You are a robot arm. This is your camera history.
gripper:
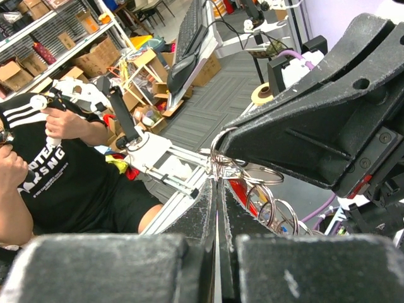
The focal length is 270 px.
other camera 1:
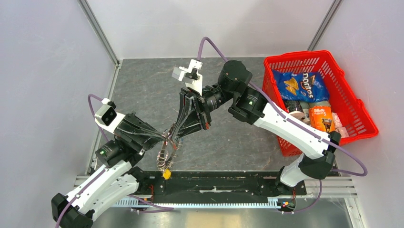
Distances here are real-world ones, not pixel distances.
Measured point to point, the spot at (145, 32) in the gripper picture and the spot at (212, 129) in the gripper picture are 3.44 m apart.
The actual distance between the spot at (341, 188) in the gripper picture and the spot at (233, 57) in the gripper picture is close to 3.24 m.
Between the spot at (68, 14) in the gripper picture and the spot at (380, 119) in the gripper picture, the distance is 3.70 m.
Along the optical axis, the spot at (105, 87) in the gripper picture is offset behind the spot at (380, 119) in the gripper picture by 0.73 m.
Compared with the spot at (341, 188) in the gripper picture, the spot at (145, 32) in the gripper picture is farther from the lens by 4.85 m.
